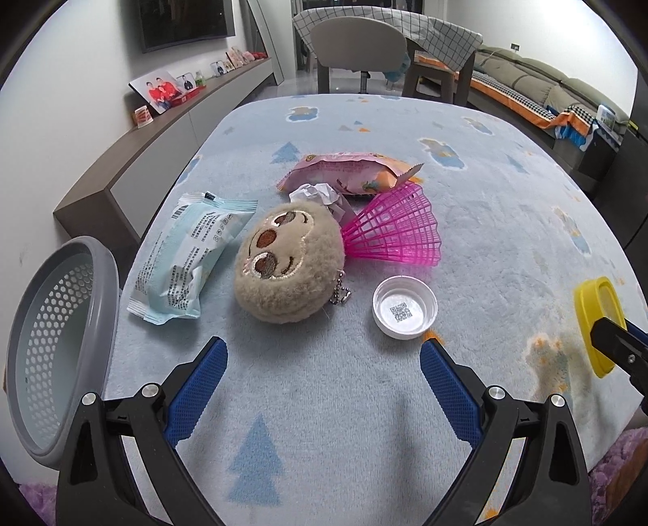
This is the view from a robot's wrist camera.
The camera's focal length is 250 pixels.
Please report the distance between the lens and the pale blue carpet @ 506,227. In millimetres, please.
197
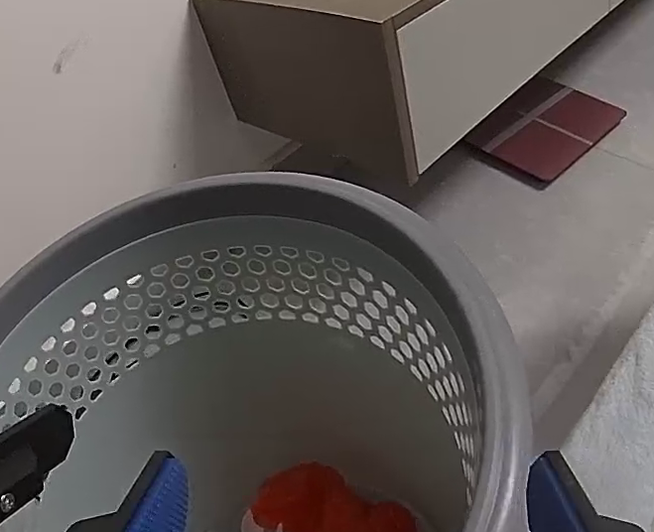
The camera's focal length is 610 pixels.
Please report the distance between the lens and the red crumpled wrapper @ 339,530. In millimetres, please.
364
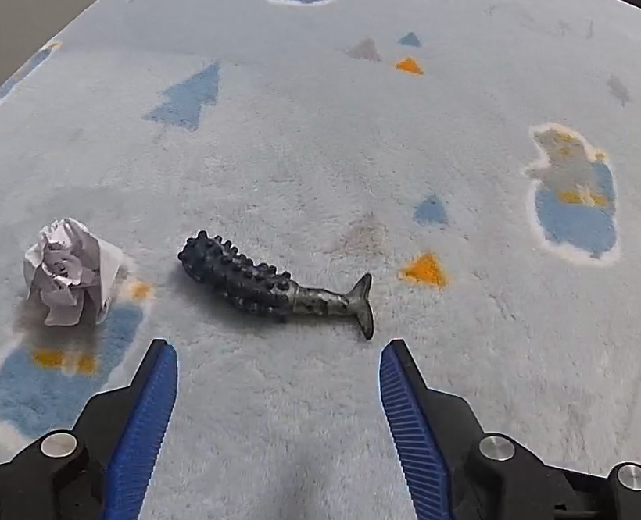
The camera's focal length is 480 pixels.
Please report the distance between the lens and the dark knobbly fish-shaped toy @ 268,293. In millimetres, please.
164
